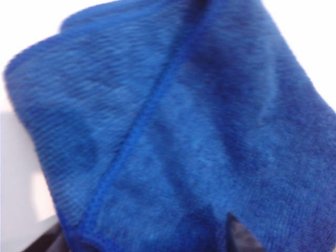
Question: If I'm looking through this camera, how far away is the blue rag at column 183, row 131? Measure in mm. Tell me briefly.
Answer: The camera sees the blue rag at column 183, row 131 at a depth of 115 mm.

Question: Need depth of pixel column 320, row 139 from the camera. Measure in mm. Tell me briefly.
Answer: Pixel column 320, row 139 sits 140 mm from the camera.

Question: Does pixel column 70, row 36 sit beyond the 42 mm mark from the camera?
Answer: Yep

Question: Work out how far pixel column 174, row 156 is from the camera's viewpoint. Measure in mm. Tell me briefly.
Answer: Pixel column 174, row 156 appears at a camera distance of 114 mm.

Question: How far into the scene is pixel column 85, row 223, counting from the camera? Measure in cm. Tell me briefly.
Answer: Looking through the camera, pixel column 85, row 223 is about 9.4 cm away.

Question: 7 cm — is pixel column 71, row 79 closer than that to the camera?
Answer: Nope

